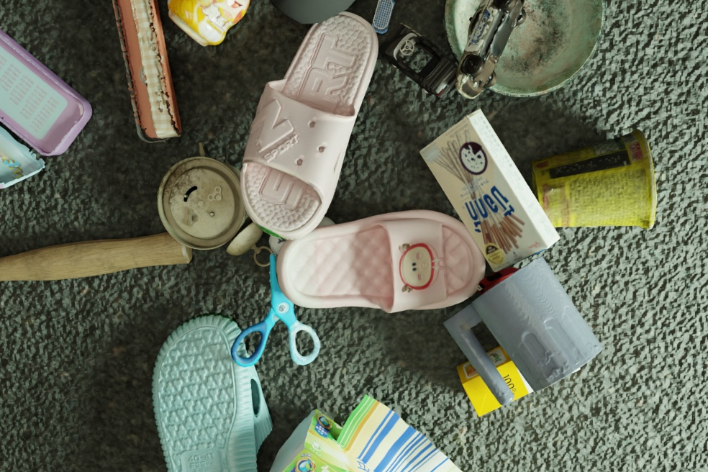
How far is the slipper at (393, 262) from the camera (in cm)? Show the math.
Edge pixels: (277, 271), (483, 255)
Real size across the view ~ 21.1 cm
Apparent size = sqrt((483 - 277)**2 + (271 - 255)**2) = 207 px
Focal length ~ 660 px
Distance from the camera = focal length * real size / apparent size = 660 * 21.1 / 207 = 67.3 cm
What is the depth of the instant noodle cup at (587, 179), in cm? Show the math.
Edge pixels: (533, 180), (655, 180)
Real size across the view ~ 12.3 cm
Apparent size = 655 - 533 = 122 px
Distance from the camera = focal length * real size / apparent size = 660 * 12.3 / 122 = 66.5 cm
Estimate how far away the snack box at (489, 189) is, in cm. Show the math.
Edge pixels: (448, 129), (527, 257)
Real size across the view ~ 15.1 cm
Apparent size = sqrt((527 - 448)**2 + (257 - 129)**2) = 150 px
Distance from the camera = focal length * real size / apparent size = 660 * 15.1 / 150 = 66.4 cm
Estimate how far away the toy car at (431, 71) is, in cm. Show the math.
Edge pixels: (392, 36), (454, 85)
Real size across the view ~ 7.8 cm
Apparent size = sqrt((454 - 392)**2 + (85 - 36)**2) = 79 px
Distance from the camera = focal length * real size / apparent size = 660 * 7.8 / 79 = 65.2 cm
